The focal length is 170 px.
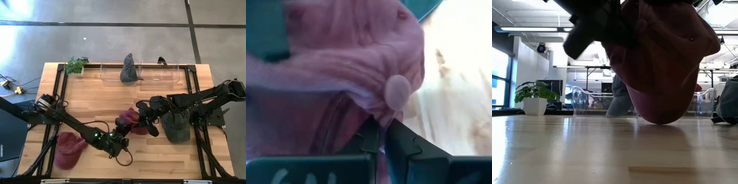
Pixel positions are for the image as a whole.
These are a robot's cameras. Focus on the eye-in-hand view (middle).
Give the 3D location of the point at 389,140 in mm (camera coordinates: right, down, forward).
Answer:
(10, 24, 84)

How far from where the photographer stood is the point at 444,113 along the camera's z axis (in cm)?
21.8

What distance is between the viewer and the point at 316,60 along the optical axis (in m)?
0.09

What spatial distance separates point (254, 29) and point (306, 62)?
0.093 ft

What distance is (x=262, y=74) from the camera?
7.9 centimetres

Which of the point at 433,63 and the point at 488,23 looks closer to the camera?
the point at 488,23

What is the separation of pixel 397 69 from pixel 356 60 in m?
0.02

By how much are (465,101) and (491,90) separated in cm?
2.9

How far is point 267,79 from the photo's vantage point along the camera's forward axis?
8.1 cm

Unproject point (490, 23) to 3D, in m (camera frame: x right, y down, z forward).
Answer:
(0.147, -0.083, 0.200)

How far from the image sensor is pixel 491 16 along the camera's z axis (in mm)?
201

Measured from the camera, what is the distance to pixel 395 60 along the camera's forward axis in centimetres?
9.3

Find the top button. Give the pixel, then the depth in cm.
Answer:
(397, 92), 8.6 cm

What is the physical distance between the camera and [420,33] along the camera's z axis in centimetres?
10.5

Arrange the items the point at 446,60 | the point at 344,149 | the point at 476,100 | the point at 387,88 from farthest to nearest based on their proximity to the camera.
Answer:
the point at 446,60
the point at 476,100
the point at 387,88
the point at 344,149

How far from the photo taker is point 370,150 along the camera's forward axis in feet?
0.20

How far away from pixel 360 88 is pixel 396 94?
0.064ft

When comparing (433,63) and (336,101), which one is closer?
(336,101)
